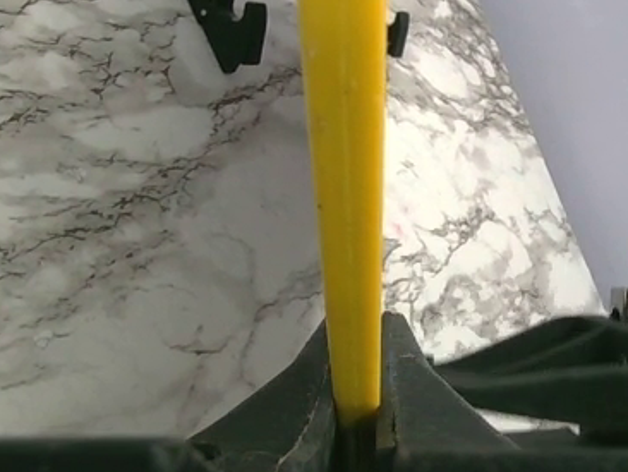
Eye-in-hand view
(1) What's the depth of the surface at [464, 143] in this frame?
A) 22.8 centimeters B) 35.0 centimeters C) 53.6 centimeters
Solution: C)
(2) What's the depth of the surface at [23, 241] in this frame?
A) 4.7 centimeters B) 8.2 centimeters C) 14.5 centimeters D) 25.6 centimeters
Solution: D)
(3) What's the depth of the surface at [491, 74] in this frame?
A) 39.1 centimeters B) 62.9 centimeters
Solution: B)
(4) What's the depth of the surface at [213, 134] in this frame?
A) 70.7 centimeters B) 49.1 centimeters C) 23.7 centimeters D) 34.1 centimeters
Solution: D)
